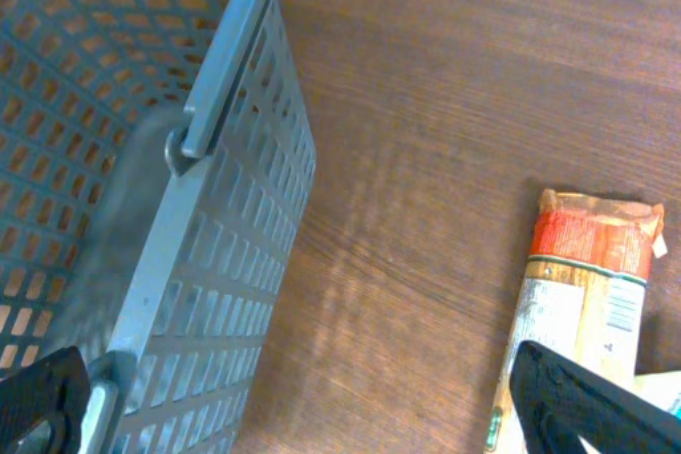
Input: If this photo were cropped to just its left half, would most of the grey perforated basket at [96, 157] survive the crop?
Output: yes
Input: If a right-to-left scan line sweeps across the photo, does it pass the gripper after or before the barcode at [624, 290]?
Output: after
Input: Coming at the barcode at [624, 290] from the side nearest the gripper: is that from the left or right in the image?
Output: left
